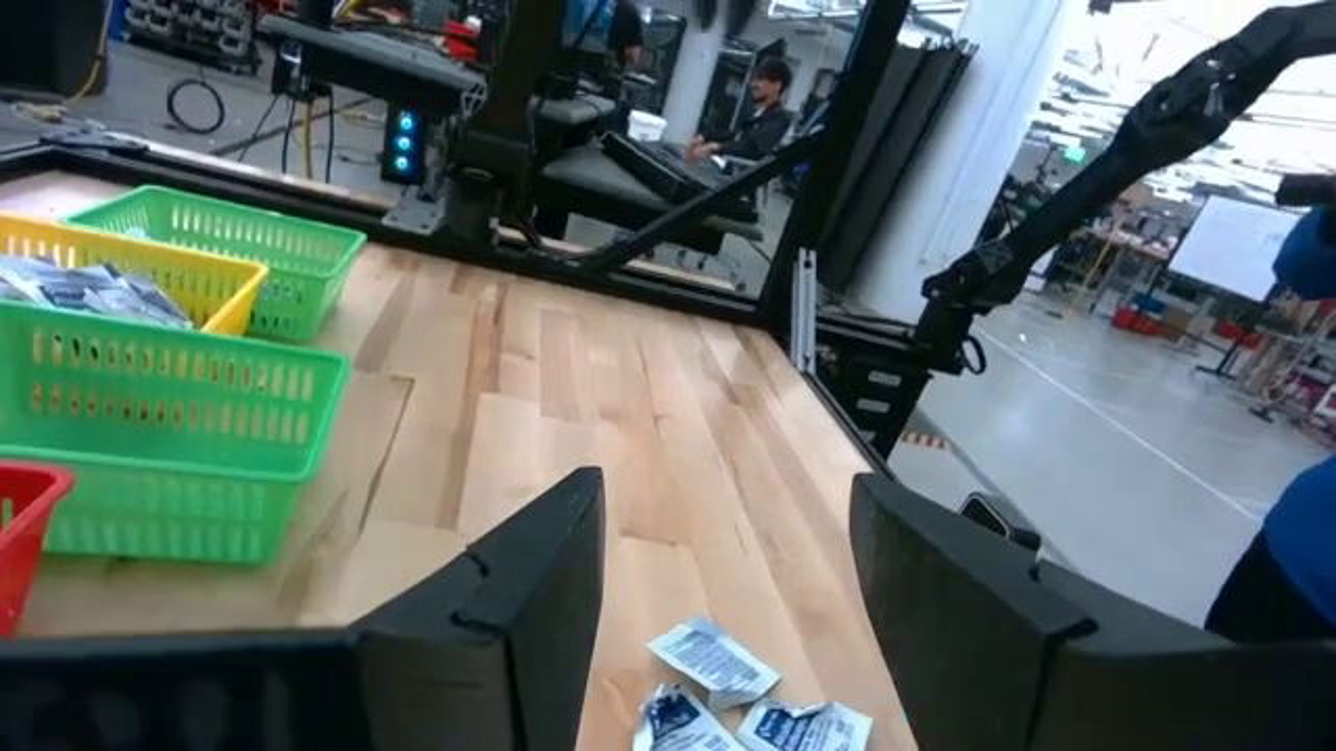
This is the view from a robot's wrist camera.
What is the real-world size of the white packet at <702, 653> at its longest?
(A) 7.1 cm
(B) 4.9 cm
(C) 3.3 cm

B

